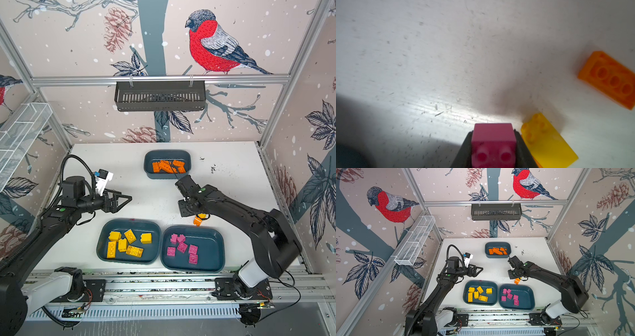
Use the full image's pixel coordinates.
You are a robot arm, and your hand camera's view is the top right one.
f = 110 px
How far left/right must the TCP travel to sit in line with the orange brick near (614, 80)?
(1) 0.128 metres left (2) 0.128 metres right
2
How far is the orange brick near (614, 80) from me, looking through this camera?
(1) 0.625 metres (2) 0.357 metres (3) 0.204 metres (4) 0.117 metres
4
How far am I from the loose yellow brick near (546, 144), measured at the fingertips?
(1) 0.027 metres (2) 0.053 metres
2
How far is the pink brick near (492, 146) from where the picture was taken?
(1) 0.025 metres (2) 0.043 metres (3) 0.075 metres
3
